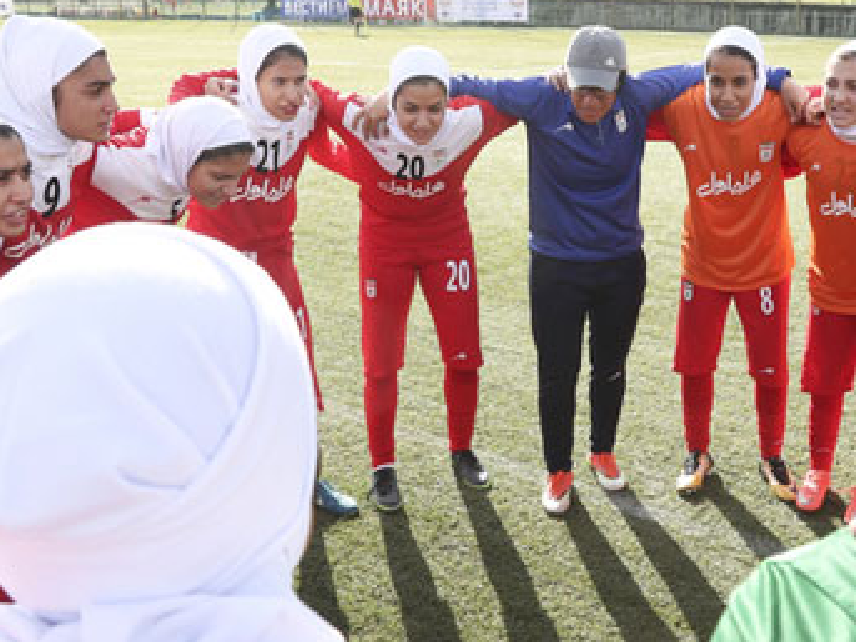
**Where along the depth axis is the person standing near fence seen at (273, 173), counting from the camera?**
4.11 m

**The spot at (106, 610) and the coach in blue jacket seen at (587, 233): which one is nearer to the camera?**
the spot at (106, 610)

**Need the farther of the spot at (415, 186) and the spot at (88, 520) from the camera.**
the spot at (415, 186)

